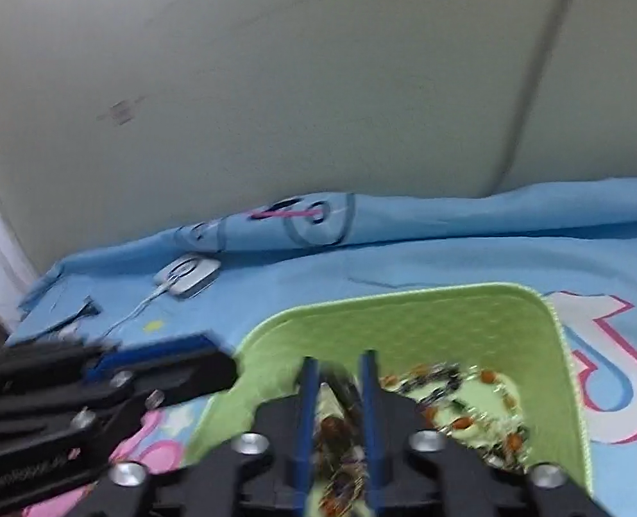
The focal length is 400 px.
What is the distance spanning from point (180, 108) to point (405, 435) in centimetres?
37.7

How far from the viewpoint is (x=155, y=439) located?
0.814 ft

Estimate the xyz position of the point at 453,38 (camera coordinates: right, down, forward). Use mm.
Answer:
(97, -163, 245)

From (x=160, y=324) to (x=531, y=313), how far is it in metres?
0.344

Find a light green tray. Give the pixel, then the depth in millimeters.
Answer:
[559,347], 140 millimeters

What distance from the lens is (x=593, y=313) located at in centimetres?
19.4

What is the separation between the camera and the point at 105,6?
0.308 m

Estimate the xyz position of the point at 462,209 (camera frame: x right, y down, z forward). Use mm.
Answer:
(108, -37, 281)

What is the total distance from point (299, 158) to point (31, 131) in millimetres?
447

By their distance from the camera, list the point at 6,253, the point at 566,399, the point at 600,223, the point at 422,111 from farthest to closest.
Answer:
1. the point at 6,253
2. the point at 422,111
3. the point at 600,223
4. the point at 566,399

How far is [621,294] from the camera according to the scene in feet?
0.632

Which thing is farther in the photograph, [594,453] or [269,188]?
[269,188]

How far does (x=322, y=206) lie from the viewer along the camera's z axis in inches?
13.77

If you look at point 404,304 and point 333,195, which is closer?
point 404,304

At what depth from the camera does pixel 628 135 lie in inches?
8.95

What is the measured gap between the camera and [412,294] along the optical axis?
0.204 m

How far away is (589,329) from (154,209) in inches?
18.55

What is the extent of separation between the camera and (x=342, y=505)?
0.157 meters

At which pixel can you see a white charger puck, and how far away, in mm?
(188, 274), 428 mm
